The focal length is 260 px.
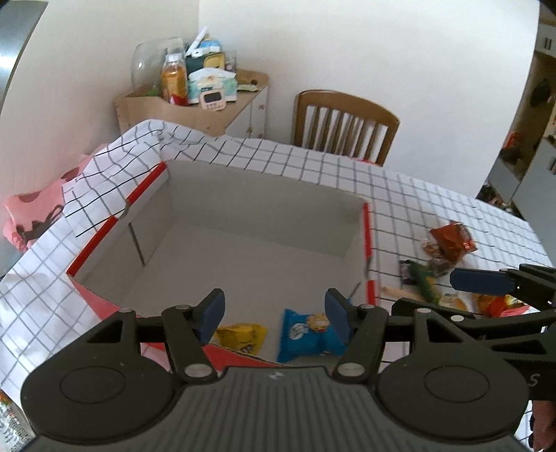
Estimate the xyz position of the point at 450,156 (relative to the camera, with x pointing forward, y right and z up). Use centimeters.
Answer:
(107.7, 90.9, 38.6)

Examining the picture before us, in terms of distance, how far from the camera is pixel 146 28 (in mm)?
564

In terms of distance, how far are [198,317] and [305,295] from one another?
24.5 cm

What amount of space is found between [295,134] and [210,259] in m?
0.95

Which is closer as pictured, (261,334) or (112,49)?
(261,334)

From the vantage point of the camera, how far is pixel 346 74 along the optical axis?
951 mm

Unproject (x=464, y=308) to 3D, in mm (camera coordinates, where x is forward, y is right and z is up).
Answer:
(291, 275, -111)

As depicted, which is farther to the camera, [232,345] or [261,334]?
[261,334]

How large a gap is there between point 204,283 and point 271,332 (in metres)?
0.11

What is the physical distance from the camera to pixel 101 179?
0.43 meters

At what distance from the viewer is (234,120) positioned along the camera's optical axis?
68.9 cm

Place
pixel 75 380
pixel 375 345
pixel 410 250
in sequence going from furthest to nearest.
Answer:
pixel 410 250
pixel 375 345
pixel 75 380

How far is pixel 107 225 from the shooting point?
232 millimetres

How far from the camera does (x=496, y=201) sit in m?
1.99

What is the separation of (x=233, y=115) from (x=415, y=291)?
62.0cm

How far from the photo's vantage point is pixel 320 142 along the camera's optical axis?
117.2 cm

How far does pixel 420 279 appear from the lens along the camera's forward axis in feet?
1.08

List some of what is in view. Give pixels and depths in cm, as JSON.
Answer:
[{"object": "blue snack pack", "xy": [308, 336], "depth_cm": 24.8}, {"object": "yellow pack", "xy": [242, 336], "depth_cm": 24.3}, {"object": "red cardboard box", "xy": [364, 245], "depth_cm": 26.2}]
